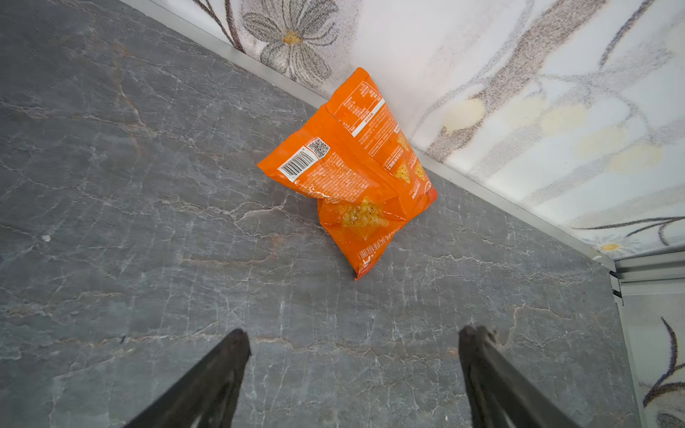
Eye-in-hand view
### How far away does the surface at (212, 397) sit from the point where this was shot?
8.1 centimetres.

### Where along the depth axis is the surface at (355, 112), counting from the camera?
21.9 centimetres.

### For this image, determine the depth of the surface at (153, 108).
20.6 centimetres.

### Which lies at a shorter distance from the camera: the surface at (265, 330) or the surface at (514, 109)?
The surface at (265, 330).

